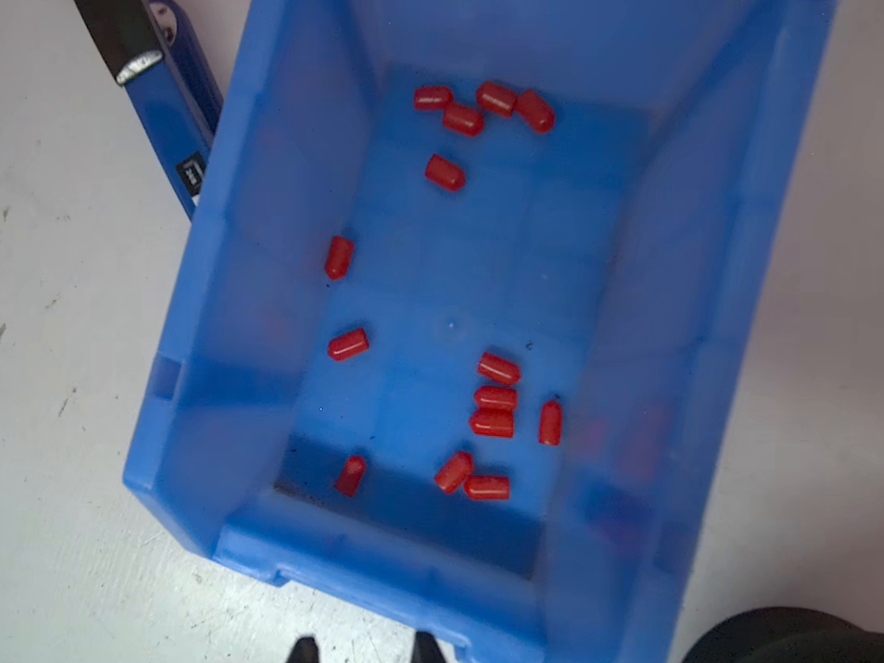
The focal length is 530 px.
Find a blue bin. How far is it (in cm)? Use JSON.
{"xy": [645, 3], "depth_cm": 19.6}
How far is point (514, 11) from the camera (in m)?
0.223
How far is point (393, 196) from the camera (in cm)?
26.6
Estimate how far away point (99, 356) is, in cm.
29.1
